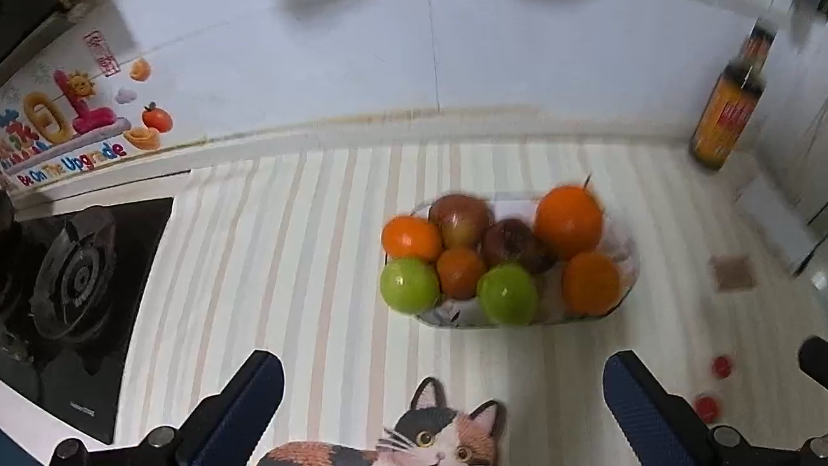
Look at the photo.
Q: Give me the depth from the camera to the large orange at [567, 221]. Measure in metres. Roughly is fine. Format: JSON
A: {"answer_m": 0.38}
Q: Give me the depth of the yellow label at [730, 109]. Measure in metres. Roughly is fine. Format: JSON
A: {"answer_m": 0.40}
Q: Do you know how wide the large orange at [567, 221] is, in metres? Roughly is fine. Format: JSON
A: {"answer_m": 0.08}
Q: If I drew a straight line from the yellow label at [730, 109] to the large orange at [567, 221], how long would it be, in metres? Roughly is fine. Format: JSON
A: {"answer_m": 0.30}
